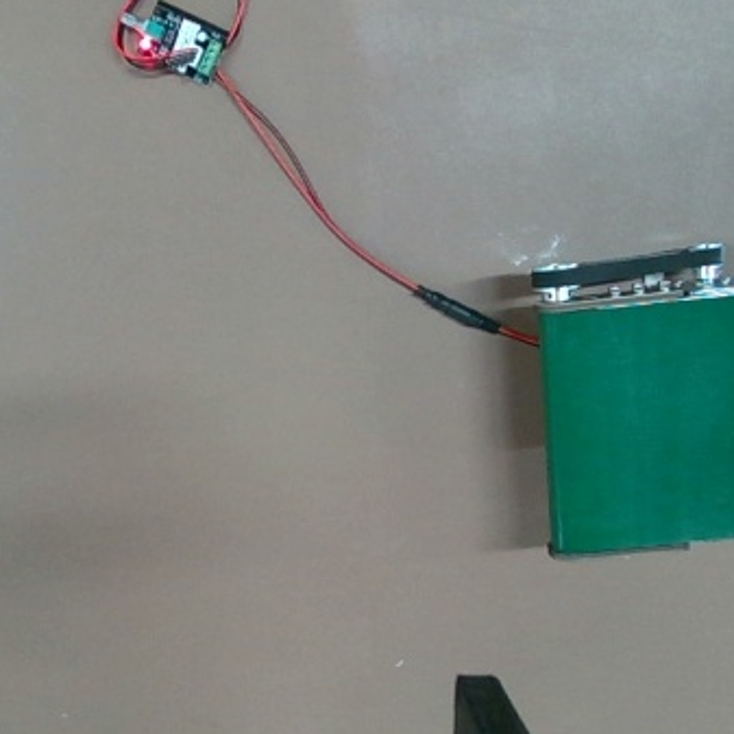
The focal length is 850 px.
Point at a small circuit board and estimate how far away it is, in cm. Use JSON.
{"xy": [177, 31], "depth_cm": 52.3}
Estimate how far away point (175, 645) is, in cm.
61.1
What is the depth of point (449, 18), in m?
0.527
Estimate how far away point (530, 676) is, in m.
0.606
